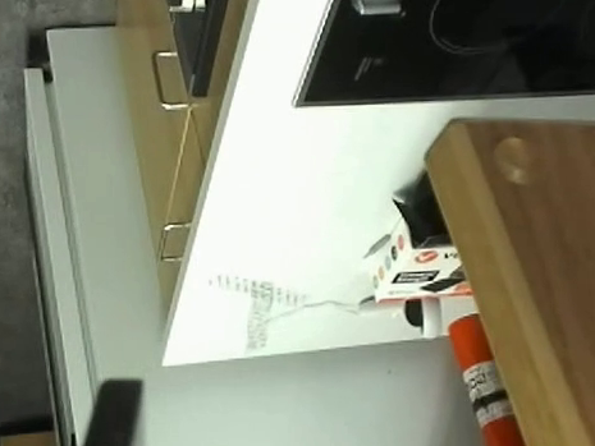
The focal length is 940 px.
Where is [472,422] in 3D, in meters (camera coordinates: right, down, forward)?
(0.317, 0.367, 1.728)

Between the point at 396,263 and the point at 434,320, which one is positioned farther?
the point at 434,320

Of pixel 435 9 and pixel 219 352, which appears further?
pixel 219 352

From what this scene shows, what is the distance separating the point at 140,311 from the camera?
1.80 metres

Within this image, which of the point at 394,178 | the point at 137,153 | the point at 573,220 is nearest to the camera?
the point at 573,220

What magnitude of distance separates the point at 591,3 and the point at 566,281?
89.0 cm

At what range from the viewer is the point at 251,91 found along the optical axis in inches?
41.68

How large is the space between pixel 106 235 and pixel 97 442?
1.80m

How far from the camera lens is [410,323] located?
5.203ft

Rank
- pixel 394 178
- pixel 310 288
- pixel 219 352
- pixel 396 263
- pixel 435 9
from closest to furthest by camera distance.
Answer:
1. pixel 435 9
2. pixel 394 178
3. pixel 396 263
4. pixel 310 288
5. pixel 219 352

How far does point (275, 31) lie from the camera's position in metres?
0.98

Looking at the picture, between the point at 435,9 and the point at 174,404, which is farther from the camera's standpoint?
the point at 174,404

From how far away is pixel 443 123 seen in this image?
119.2 centimetres

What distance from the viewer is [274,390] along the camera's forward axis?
1.72 meters

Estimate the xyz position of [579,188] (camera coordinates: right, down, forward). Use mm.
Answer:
(73, -9, 254)

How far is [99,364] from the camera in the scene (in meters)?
1.73

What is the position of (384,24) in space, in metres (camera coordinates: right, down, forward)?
(0.088, -0.205, 1.008)

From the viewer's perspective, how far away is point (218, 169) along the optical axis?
1.17m

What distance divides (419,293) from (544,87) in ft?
1.43

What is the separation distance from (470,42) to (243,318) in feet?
2.22

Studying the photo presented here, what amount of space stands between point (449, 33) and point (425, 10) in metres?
0.06

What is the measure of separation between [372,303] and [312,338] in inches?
6.69

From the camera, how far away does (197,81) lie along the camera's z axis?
122.3cm
